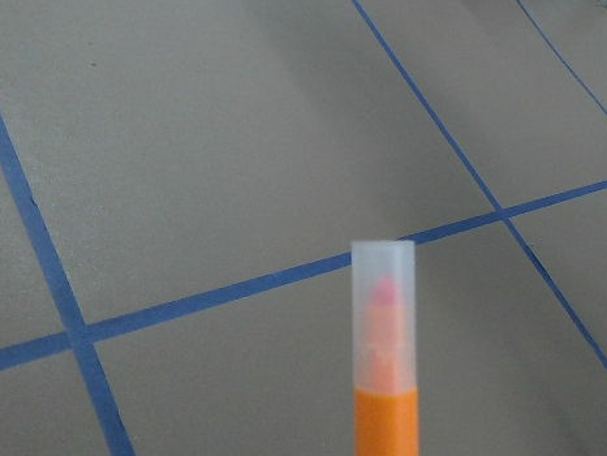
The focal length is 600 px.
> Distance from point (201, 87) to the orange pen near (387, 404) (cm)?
36.3 cm or so.
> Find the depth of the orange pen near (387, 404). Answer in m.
Somewhere near 0.138 m.
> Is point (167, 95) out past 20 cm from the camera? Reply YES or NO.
YES
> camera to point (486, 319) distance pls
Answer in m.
I'd say 0.466 m.
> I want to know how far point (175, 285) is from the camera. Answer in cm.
Roughly 35.2 cm from the viewpoint.
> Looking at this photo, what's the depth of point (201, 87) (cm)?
45.6 cm.
